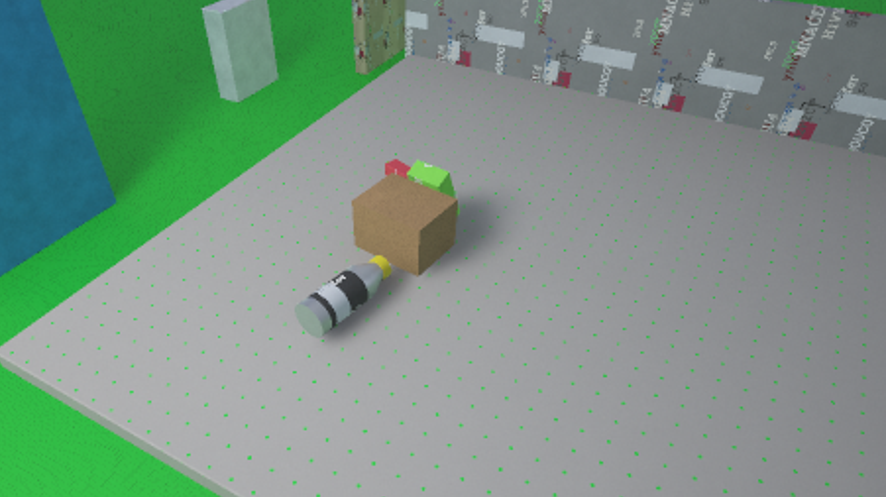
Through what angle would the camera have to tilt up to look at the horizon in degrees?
38
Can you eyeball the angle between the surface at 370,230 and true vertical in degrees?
0
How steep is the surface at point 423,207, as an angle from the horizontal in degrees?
0
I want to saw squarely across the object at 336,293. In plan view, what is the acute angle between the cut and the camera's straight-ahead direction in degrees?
53
